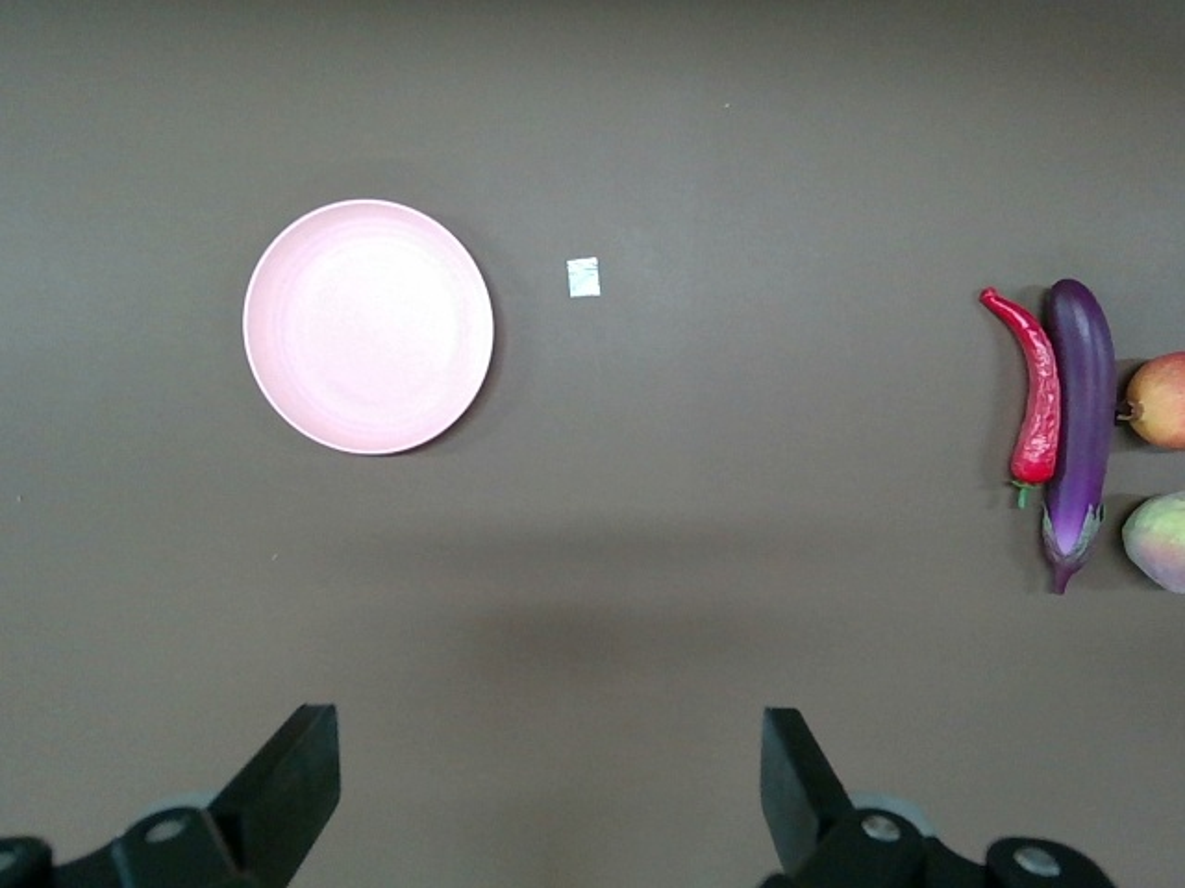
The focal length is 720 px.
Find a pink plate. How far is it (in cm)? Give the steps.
Pixel: (367, 315)
Endpoints: (368, 200), (368, 452)
Size in the image = 452 - 200 = 252 px
Actual size ≈ 19.7 cm
Depth = focal length * actual size / size in the image = 720 * 19.7 / 252 = 56.3 cm
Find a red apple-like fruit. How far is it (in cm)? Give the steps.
Pixel: (1158, 383)
Endpoints: (1155, 357), (1155, 444)
Size in the image = 444 - 357 = 87 px
Actual size ≈ 6.7 cm
Depth = focal length * actual size / size in the image = 720 * 6.7 / 87 = 55.4 cm
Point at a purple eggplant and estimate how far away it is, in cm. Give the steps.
Pixel: (1080, 333)
Endpoints: (1077, 571), (1082, 284)
Size in the image = sqrt((1082 - 1077)^2 + (571 - 284)^2) = 287 px
Actual size ≈ 22.4 cm
Depth = focal length * actual size / size in the image = 720 * 22.4 / 287 = 56.2 cm
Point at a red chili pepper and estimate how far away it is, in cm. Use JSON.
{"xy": [1034, 454], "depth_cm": 55.6}
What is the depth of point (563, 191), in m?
0.570
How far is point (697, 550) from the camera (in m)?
0.593
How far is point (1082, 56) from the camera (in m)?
0.552
